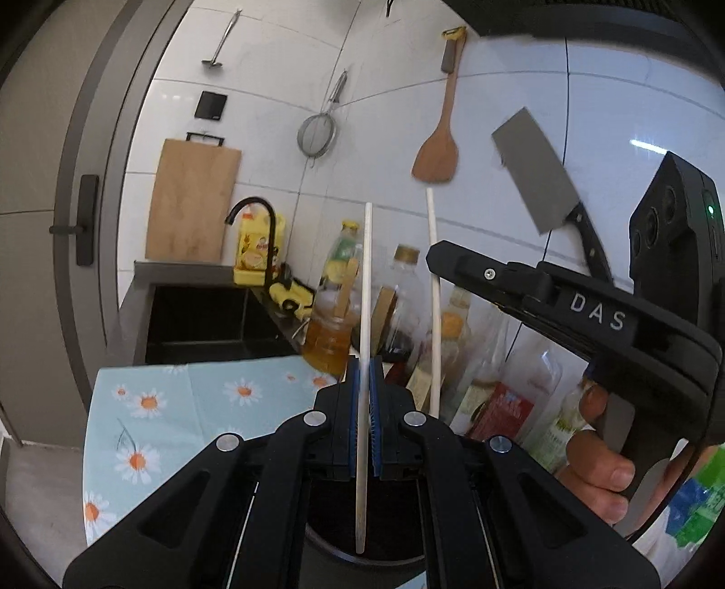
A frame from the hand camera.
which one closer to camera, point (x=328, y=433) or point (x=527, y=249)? point (x=328, y=433)
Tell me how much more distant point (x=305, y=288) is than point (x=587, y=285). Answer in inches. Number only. 28.8
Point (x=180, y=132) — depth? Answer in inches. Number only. 22.9
